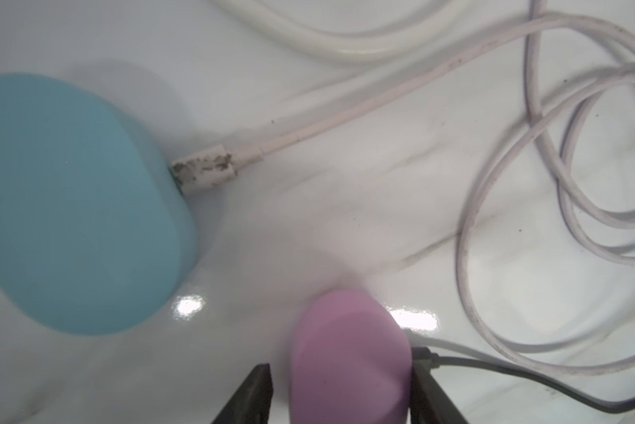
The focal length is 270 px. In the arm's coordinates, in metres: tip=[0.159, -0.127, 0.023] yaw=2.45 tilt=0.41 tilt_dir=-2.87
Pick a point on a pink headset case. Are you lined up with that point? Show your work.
Pink headset case: pixel (347, 389)
Spot straight below the gripper: (341, 381)
Offset right in the image ≈ -0.001 m
Offset up in the image ≈ 0.007 m, ignoring height (the point only appears below the landing spot because of the viewpoint)
Image right, in the arm's axes = (cos(yaw), sin(yaw)) = (cos(2.45), sin(2.45)) = (-0.770, 0.638)
Image up, in the arm's axes = (-sin(yaw), cos(yaw)) = (-0.638, -0.770)
Move = offset right × image right + offset up × image up = -0.001 × (-0.770, 0.638) + 0.007 × (-0.638, -0.770) = (-0.004, -0.006) m
Target = tip + move = (0.159, -0.127) + (-0.004, -0.006) = (0.155, -0.133) m
Distance to move = √((-0.004)² + (-0.006)²) = 0.007 m
Lined up (within 0.02 m)? 0.007 < 0.02, so yes
